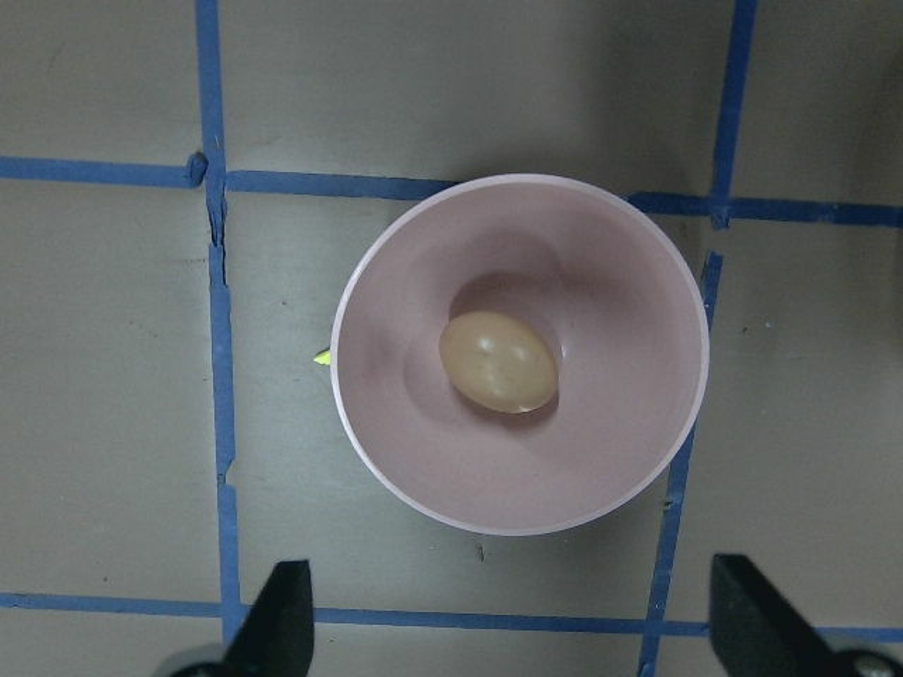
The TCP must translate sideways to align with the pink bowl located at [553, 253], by 3 centimetres to the right.
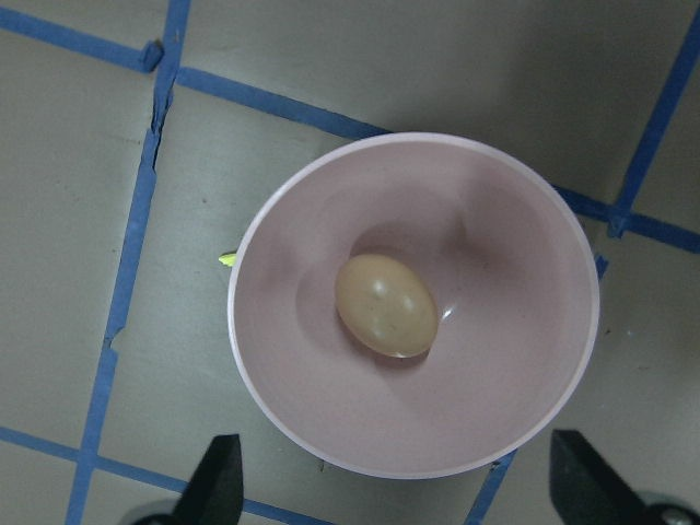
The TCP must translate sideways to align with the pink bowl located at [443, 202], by 3 centimetres to the right.
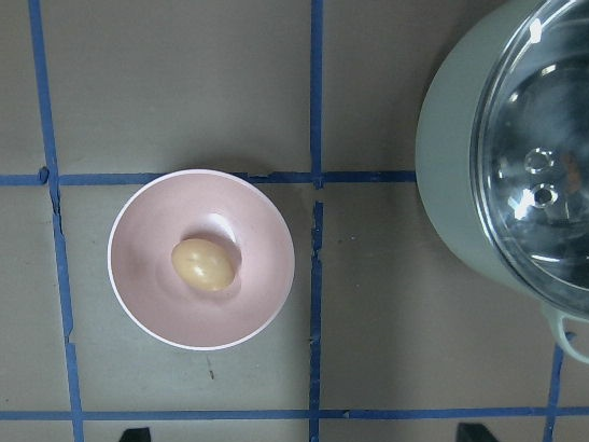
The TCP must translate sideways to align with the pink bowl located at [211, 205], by 6 centimetres to the left.
